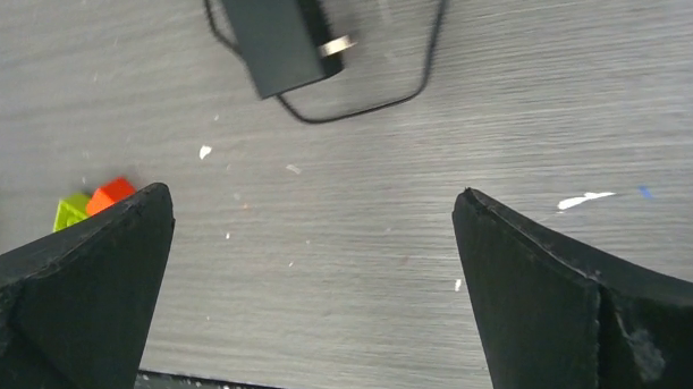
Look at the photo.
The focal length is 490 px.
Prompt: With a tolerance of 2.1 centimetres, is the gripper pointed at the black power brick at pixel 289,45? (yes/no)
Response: no

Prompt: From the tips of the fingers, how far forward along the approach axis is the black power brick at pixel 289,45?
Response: 12 centimetres

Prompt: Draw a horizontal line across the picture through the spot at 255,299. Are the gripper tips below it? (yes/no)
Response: no

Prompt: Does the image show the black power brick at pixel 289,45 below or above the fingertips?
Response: above

